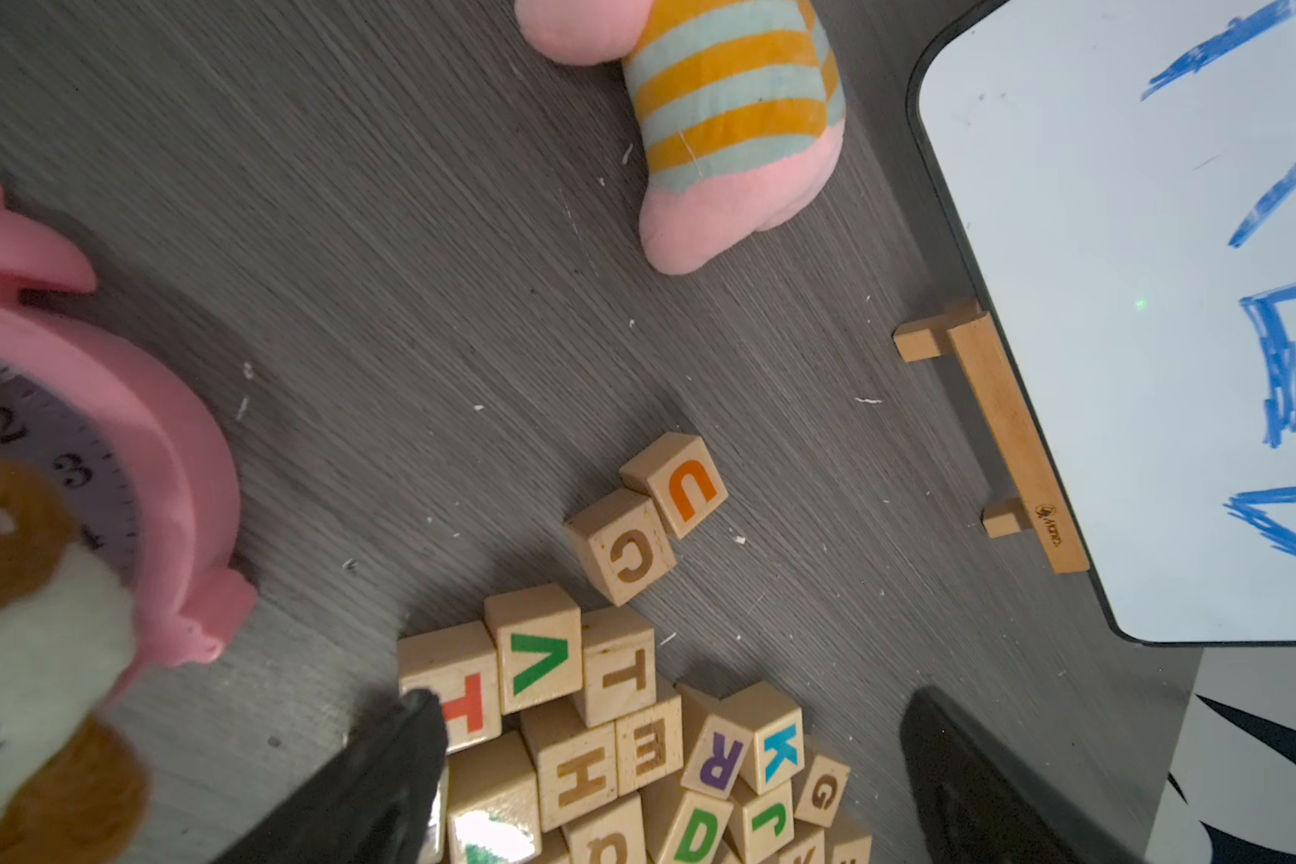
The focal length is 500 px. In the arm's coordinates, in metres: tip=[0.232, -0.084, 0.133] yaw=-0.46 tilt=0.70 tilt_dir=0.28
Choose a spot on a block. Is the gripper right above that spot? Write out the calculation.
Block: pixel (533, 621)
Spot straight below the gripper: (502, 568)
Error right in the picture ≈ 0.003 m
Error up in the picture ≈ -0.011 m
Picture right, in the arm's axes = (cos(yaw), sin(yaw)) = (cos(-0.46), sin(-0.46)) = (0.896, -0.444)
Picture up, in the arm's axes = (-sin(yaw), cos(yaw)) = (0.444, 0.896)
Move = error right × picture right + error up × picture up = 0.003 × (0.896, -0.444) + (-0.011) × (0.444, 0.896) = (-0.002, -0.011) m
Goal = tip + move = (0.232, -0.084) + (-0.002, -0.011) = (0.230, -0.095) m
Length of the move = √((-0.002)² + (-0.011)²) = 0.011 m
Lined up (within 0.02 m)? 0.011 < 0.02, so yes
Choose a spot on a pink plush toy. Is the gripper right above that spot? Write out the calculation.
Pink plush toy: pixel (733, 82)
Spot straight below the gripper: (502, 568)
Error right in the picture ≈ 0.056 m
Error up in the picture ≈ 0.154 m
Picture right, in the arm's axes = (cos(yaw), sin(yaw)) = (cos(-0.46), sin(-0.46)) = (0.896, -0.444)
Picture up, in the arm's axes = (-sin(yaw), cos(yaw)) = (0.444, 0.896)
Move = error right × picture right + error up × picture up = 0.056 × (0.896, -0.444) + 0.154 × (0.444, 0.896) = (0.119, 0.113) m
Goal = tip + move = (0.232, -0.084) + (0.119, 0.113) = (0.351, 0.029) m
Length of the move = √(0.119² + 0.113²) = 0.164 m
Lined up (within 0.02 m)? 0.164 ≥ 0.02, so no
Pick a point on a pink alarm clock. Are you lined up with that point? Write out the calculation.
Pink alarm clock: pixel (88, 410)
Spot straight below the gripper: (502, 568)
Error right in the picture ≈ -0.099 m
Error up in the picture ≈ 0.056 m
Picture right, in the arm's axes = (cos(yaw), sin(yaw)) = (cos(-0.46), sin(-0.46)) = (0.896, -0.444)
Picture up, in the arm's axes = (-sin(yaw), cos(yaw)) = (0.444, 0.896)
Move = error right × picture right + error up × picture up = -0.099 × (0.896, -0.444) + 0.056 × (0.444, 0.896) = (-0.064, 0.094) m
Goal = tip + move = (0.232, -0.084) + (-0.064, 0.094) = (0.168, 0.010) m
Length of the move = √((-0.064)² + 0.094²) = 0.114 m
Lined up (within 0.02 m)? 0.114 ≥ 0.02, so no
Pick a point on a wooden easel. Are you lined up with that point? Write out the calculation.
Wooden easel: pixel (959, 332)
Spot straight below the gripper: (502, 568)
Error right in the picture ≈ 0.223 m
Error up in the picture ≈ 0.096 m
Picture right, in the arm's axes = (cos(yaw), sin(yaw)) = (cos(-0.46), sin(-0.46)) = (0.896, -0.444)
Picture up, in the arm's axes = (-sin(yaw), cos(yaw)) = (0.444, 0.896)
Move = error right × picture right + error up × picture up = 0.223 × (0.896, -0.444) + 0.096 × (0.444, 0.896) = (0.242, -0.013) m
Goal = tip + move = (0.232, -0.084) + (0.242, -0.013) = (0.474, -0.097) m
Length of the move = √(0.242² + (-0.013)²) = 0.242 m
Lined up (within 0.02 m)? 0.242 ≥ 0.02, so no
